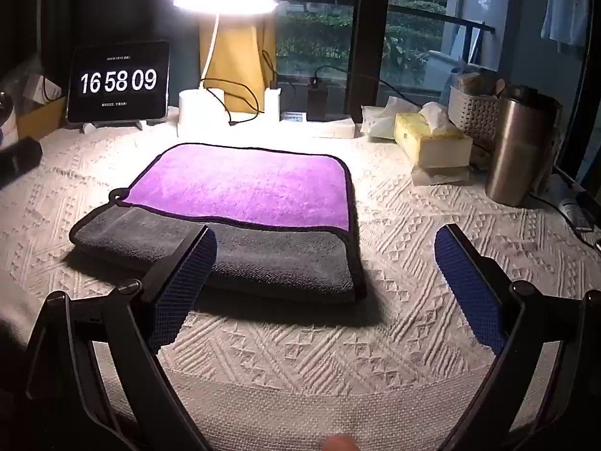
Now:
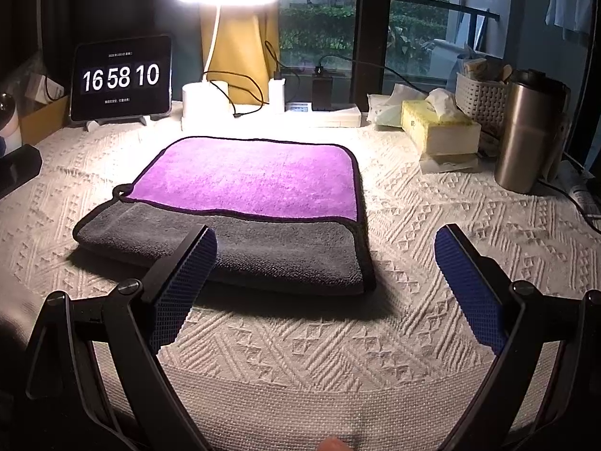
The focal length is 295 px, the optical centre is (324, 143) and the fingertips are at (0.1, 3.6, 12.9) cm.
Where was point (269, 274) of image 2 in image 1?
[262, 280]
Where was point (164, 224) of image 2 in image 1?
[160, 229]
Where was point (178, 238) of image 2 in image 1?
[174, 243]
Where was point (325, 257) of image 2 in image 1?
[317, 265]
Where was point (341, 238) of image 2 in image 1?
[333, 247]
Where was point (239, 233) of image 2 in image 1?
[233, 240]
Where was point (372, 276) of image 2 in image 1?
[363, 285]
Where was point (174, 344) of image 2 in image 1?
[169, 346]
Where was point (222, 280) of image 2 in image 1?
[217, 286]
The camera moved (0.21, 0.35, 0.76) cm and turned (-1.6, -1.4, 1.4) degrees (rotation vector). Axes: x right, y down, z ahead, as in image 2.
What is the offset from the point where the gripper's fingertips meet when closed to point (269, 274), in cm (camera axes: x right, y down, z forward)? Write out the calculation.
Same point in image 1: (262, 280)
Lens distortion: too large to triangulate
Depth by eye ≈ 20.9 cm
Right of the camera ≈ -4.3 cm
Down from the camera ≈ 10.1 cm
Offset = (right, down, depth) - fingertips = (-4.3, 10.1, 20.9) - (0.1, 3.6, 12.9) = (-4.4, 6.5, 8.0) cm
Between the fingers? no
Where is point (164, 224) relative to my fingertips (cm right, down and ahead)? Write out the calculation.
Same point in image 1: (160, 229)
Lens distortion: too large to triangulate
Depth by eye ≈ 26.3 cm
Right of the camera ≈ -16.5 cm
Down from the camera ≈ 8.3 cm
Offset = (right, down, depth) - fingertips = (-16.5, 8.3, 26.3) - (0.1, 3.6, 12.9) = (-16.6, 4.7, 13.4) cm
Between the fingers? no
